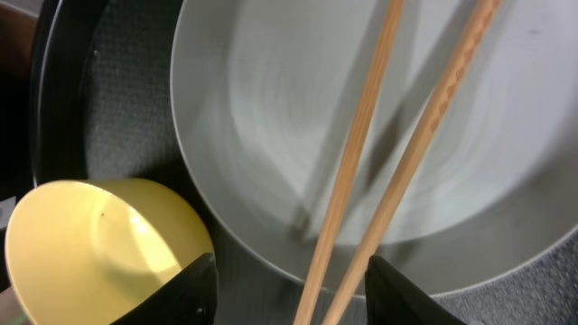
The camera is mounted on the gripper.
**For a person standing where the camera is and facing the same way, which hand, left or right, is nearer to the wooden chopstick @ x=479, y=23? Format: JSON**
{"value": "right"}

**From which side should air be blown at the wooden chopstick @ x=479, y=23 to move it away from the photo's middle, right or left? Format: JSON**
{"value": "left"}

